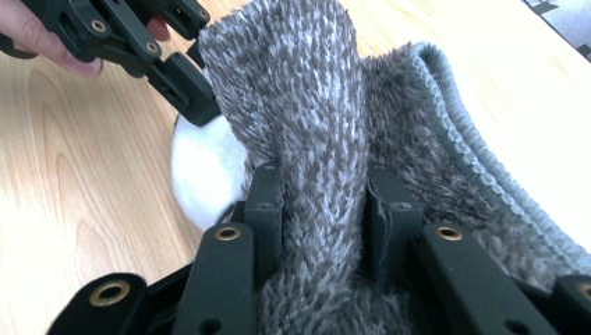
Is the camera closer to the grey cloth at (307, 90) than to the spot at (357, 28)? Yes
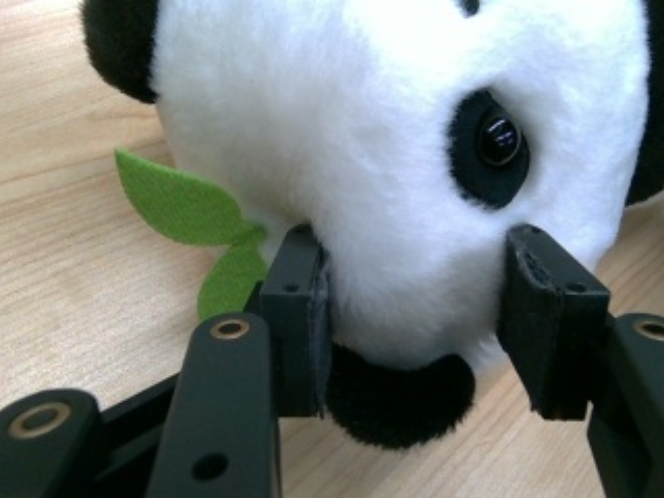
Is the camera closer to the white muzzle at (395, 156) than to the green leaf at (177, 202)? Yes
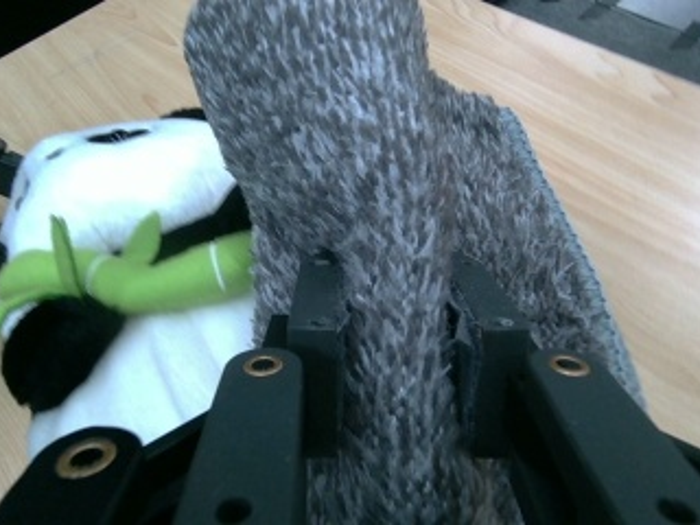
Is the camera closer to the fabric at (368, 187) than to the spot at (202, 176)? Yes
